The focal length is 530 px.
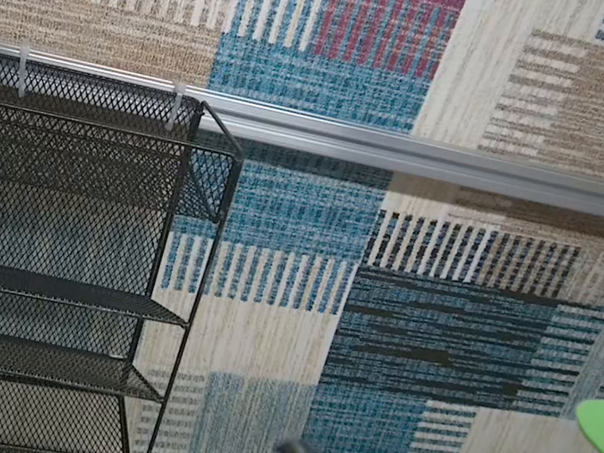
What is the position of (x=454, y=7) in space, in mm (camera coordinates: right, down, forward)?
(129, -190, 552)

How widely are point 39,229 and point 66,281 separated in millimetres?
54

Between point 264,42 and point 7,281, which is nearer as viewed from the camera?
point 7,281

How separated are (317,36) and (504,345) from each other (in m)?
0.433

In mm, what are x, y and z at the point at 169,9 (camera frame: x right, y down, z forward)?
(-112, -176, 443)

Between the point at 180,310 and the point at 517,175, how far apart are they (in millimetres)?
344

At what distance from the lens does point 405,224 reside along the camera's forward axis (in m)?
0.640

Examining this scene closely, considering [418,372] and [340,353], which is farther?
[418,372]

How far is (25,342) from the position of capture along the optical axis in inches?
18.99

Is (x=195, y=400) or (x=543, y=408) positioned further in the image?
(x=543, y=408)

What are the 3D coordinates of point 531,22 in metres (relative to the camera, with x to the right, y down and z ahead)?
(0.199, -0.182, 0.592)

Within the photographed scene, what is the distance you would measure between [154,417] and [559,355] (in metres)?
0.488

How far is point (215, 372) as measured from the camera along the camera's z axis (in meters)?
0.616

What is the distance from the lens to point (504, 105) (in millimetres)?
621

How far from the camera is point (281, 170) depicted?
0.556 meters

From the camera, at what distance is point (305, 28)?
50.2cm

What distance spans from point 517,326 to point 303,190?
323 mm

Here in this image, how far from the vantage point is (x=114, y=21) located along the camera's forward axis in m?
0.427

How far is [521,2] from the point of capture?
22.73 inches

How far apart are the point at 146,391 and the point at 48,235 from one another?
6.55 inches

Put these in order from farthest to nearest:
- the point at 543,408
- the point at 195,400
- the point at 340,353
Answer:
the point at 543,408
the point at 340,353
the point at 195,400

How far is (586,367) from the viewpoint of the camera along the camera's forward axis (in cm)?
82.2

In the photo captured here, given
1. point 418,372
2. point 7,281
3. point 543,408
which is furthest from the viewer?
point 543,408
